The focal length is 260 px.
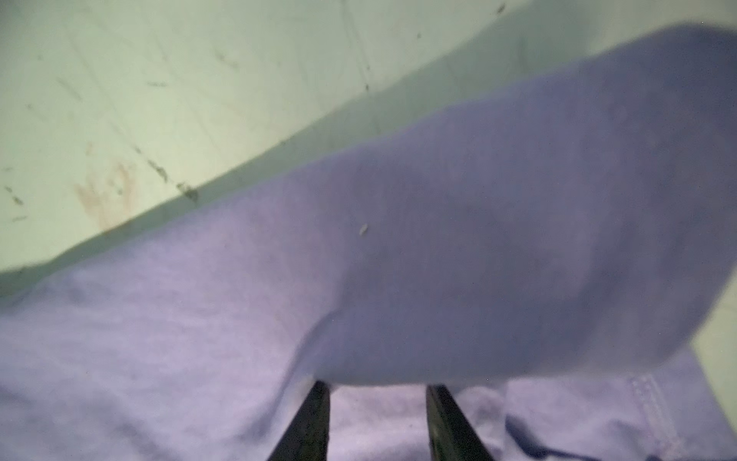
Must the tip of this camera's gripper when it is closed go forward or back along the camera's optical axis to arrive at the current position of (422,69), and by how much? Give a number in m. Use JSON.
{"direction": "back", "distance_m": 0.019}

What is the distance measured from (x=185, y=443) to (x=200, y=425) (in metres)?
0.013

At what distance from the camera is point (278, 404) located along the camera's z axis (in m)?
0.107

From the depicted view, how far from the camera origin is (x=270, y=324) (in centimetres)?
10.1

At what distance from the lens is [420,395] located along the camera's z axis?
102 millimetres

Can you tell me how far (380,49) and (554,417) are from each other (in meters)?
0.131

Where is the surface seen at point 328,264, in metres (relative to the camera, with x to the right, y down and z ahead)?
(-0.016, 0.008, 0.093)

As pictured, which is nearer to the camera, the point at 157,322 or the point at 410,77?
the point at 410,77

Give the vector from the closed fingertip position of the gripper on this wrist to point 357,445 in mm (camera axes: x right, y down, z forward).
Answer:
(-6, 32, 17)

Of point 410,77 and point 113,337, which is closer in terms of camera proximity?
point 410,77

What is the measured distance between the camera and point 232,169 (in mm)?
90

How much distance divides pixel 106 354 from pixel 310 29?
0.143 metres

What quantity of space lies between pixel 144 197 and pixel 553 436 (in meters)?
0.175

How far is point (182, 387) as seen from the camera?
4.27 inches

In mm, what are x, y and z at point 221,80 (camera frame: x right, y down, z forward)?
(-49, -48, 84)

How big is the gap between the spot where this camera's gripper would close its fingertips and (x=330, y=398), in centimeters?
2.3

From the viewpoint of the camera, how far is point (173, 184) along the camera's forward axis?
9.5 centimetres

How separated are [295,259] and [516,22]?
94 millimetres

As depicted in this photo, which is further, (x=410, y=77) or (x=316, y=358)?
(x=316, y=358)

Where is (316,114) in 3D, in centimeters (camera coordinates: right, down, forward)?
(-1.8, -3.8, 8.2)

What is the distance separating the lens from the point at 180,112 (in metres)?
0.088

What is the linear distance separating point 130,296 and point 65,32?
0.087 meters

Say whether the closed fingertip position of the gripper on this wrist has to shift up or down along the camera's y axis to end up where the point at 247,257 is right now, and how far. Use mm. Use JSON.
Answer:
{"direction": "up", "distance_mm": 45}

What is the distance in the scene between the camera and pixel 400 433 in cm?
10.7

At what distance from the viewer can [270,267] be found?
0.096m
